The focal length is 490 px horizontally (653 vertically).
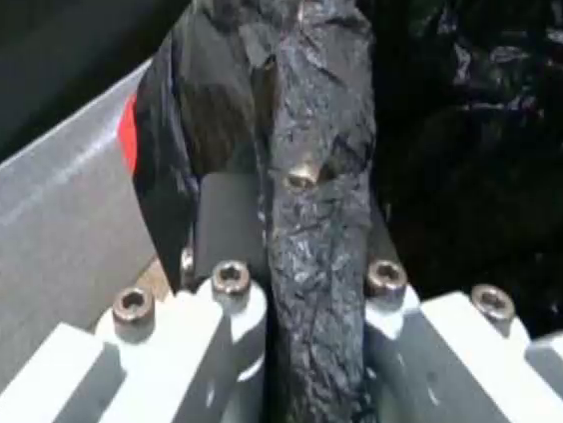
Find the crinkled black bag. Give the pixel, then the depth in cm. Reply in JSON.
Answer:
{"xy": [512, 57], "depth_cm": 18.4}

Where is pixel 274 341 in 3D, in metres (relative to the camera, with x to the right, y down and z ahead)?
(-0.002, 0.018, 0.092)

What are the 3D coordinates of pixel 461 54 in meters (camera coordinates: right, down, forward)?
(0.063, -0.042, 0.177)

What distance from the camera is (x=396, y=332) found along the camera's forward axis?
0.09 metres

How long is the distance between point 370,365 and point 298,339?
0.01 metres

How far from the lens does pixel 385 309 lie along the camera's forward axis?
0.301ft

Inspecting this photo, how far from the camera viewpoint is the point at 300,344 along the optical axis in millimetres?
87

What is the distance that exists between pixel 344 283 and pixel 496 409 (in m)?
0.03

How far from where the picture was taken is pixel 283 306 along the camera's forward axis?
89mm

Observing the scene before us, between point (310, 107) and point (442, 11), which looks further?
point (442, 11)

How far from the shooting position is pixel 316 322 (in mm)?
88

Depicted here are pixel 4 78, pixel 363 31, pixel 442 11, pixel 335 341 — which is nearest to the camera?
pixel 335 341

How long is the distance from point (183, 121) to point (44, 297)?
0.38 metres

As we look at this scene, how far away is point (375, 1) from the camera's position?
5.17 inches

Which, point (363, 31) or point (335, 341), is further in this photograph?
point (363, 31)

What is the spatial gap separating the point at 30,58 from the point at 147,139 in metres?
0.30

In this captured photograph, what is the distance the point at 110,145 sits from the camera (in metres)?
0.46

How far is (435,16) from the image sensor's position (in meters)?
0.16
